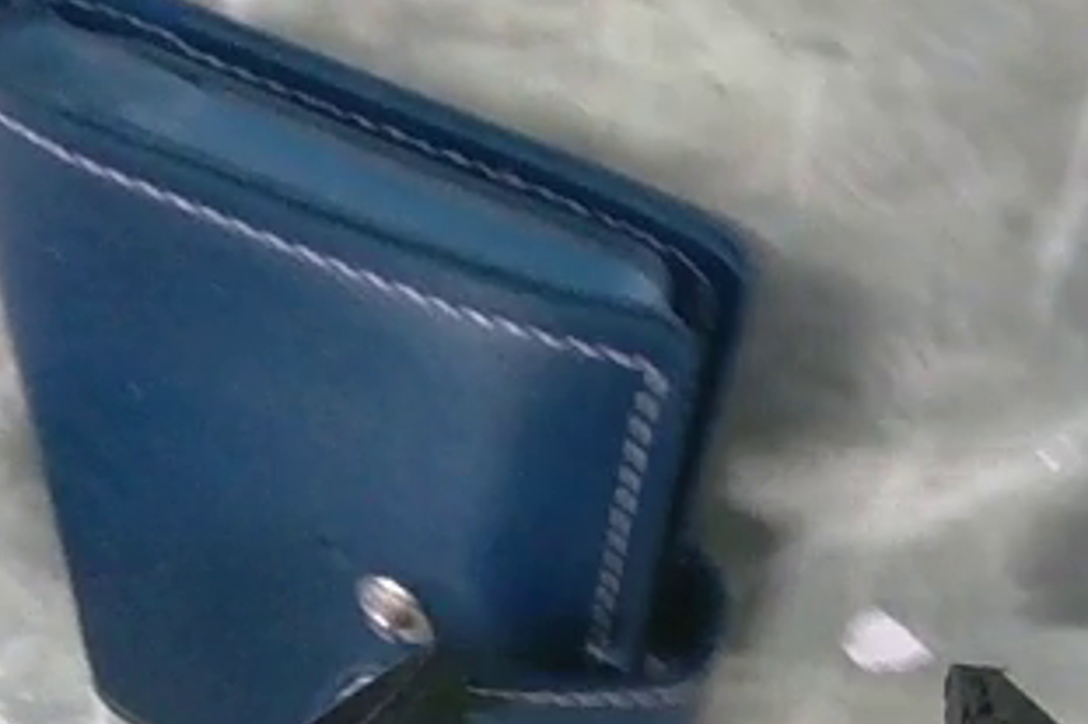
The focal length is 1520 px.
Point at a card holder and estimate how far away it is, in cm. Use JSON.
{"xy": [372, 327], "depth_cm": 13.2}
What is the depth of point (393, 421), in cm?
14.0
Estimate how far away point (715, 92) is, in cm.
12.6
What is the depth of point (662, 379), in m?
0.13
